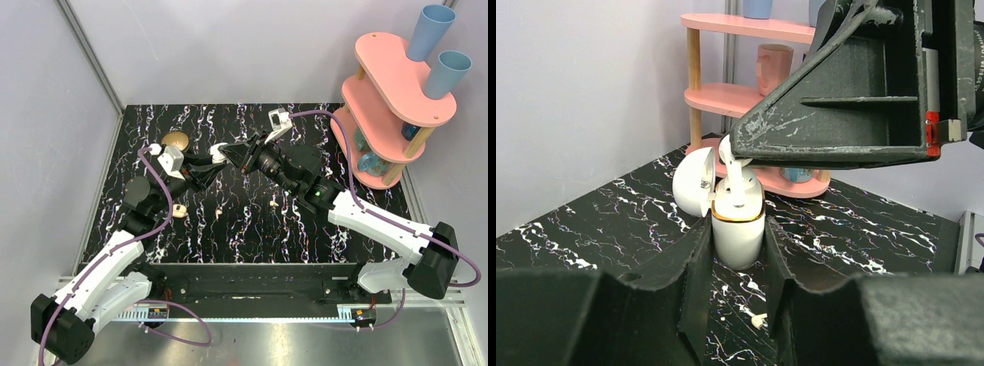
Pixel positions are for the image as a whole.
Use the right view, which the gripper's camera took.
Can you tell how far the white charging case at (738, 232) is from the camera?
117mm.
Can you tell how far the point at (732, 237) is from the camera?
118mm.
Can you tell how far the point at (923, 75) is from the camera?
122mm.
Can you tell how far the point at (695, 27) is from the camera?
598mm.
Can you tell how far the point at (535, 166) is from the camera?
575mm.
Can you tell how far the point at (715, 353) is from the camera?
416mm.
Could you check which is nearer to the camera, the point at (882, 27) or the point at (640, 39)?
The point at (882, 27).
